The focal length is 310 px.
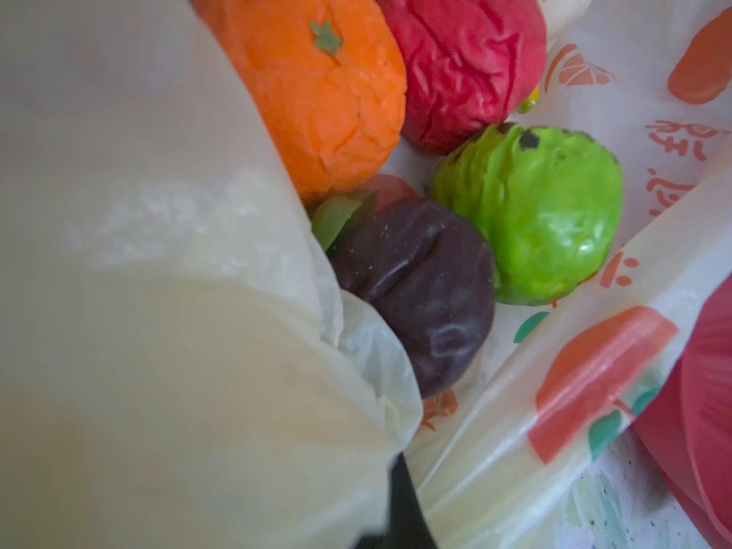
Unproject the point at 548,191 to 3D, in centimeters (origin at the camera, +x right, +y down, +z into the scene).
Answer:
(5.6, -2.4, 9.2)

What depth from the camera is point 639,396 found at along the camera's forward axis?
0.295 ft

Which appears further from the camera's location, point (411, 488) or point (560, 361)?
point (560, 361)

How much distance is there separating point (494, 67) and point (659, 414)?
170 millimetres

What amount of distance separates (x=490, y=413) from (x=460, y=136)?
0.094m

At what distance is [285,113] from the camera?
3.03 inches

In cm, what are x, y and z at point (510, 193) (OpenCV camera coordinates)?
(4.6, -2.4, 9.5)

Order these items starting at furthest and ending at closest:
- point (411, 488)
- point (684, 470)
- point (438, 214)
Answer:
point (684, 470), point (438, 214), point (411, 488)

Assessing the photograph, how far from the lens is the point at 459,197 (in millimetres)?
107

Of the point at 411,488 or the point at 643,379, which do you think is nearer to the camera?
the point at 411,488

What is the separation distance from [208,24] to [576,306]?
0.127 m

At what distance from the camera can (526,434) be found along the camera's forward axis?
0.088 m

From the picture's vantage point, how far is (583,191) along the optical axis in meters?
0.092

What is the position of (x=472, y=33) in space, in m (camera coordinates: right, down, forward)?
(0.037, -0.077, 0.102)

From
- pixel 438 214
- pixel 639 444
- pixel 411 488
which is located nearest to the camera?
pixel 411 488

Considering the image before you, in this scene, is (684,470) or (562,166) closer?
(562,166)

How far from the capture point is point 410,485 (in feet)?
0.217

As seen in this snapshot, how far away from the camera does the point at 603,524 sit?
176 millimetres

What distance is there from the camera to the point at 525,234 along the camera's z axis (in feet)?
0.313

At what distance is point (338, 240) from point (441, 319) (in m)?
0.035

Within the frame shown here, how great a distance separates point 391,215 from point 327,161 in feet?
0.074

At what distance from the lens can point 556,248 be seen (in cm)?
9.5
